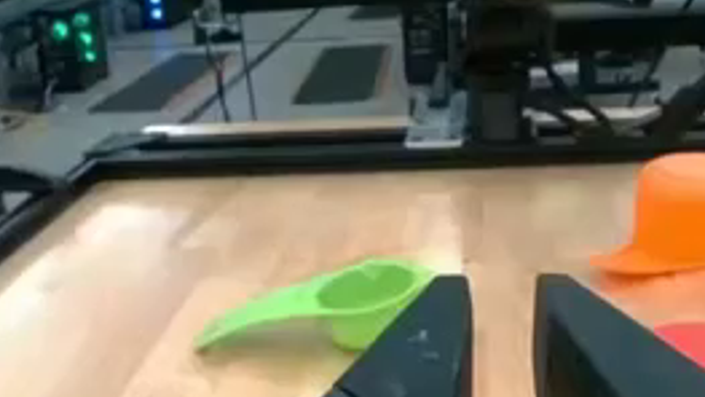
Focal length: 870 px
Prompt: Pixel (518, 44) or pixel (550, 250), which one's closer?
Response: Pixel (550, 250), it seems.

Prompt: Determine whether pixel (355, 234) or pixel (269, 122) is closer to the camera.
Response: Pixel (355, 234), by the look of it.

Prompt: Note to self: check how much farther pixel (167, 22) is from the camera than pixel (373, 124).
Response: Around 228.0 inches deeper.

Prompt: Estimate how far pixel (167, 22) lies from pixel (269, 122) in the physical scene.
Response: I get 236.8 inches.

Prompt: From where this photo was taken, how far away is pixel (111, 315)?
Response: Somewhere near 22.0 inches.

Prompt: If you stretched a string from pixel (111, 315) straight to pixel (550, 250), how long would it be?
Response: About 11.4 inches apart.

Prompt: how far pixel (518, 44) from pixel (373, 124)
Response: They're about 7.9 inches apart.

